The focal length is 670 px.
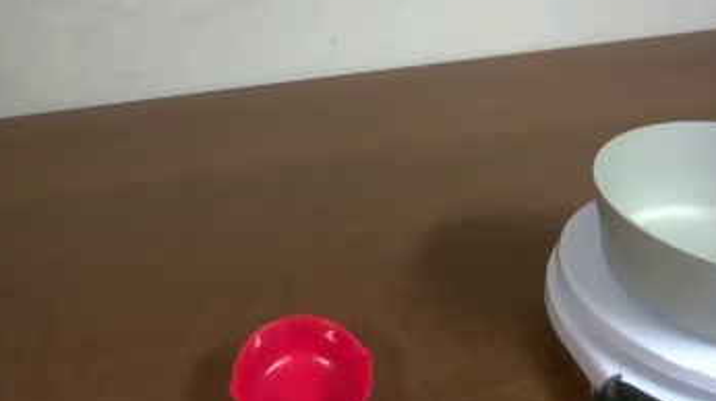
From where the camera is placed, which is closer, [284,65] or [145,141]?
[145,141]

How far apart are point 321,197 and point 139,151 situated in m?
0.158

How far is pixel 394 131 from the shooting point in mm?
523

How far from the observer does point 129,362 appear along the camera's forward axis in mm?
323

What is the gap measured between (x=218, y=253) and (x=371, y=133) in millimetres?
176

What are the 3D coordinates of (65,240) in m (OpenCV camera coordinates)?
(-0.184, 0.026, 0.406)

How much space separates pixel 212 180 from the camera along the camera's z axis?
464 millimetres

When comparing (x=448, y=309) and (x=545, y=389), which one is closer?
(x=545, y=389)

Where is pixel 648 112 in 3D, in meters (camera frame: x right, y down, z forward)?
(0.221, -0.068, 0.542)

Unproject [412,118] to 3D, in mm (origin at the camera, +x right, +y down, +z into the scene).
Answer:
(42, -65, 540)

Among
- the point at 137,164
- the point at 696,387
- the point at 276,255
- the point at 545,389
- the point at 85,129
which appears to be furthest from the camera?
the point at 85,129

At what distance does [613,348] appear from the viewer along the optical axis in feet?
0.985

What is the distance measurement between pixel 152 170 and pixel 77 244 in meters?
0.093

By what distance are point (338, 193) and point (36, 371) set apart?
215mm

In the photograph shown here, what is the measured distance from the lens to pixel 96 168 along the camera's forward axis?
481 millimetres

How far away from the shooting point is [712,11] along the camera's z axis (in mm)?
691

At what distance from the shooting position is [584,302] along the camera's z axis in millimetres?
310

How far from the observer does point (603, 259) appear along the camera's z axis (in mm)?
319

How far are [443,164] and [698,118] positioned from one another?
0.204 meters

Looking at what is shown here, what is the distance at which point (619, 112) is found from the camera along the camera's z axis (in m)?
0.543

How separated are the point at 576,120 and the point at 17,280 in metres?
0.409

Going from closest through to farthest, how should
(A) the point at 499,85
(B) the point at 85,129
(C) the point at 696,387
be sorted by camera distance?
(C) the point at 696,387 < (B) the point at 85,129 < (A) the point at 499,85

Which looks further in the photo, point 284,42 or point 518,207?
point 284,42
